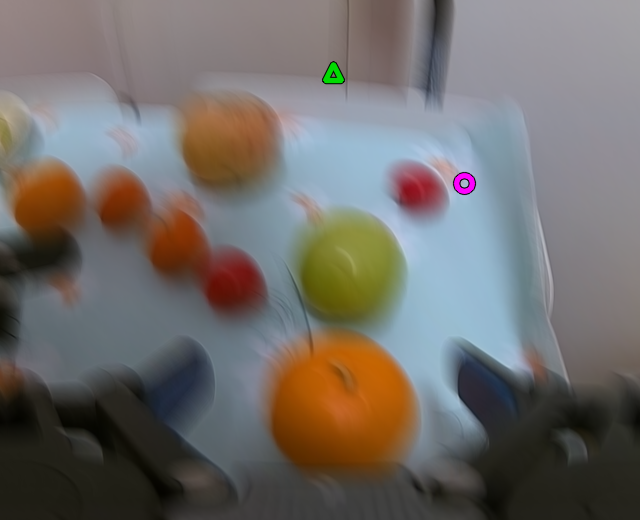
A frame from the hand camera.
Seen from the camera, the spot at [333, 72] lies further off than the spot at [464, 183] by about 90 cm.
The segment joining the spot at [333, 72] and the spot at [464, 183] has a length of 103 cm.
